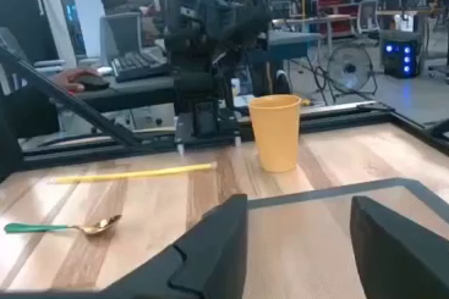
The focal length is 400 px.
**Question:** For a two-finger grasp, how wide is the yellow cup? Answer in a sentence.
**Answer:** The span of the yellow cup from edge to edge is 0.063 m.

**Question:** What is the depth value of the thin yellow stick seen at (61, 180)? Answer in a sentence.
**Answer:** The image puts the thin yellow stick seen at (61, 180) at a depth of 0.642 m.

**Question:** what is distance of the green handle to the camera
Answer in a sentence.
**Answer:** The distance from the camera to the green handle comes out to 0.503 m.

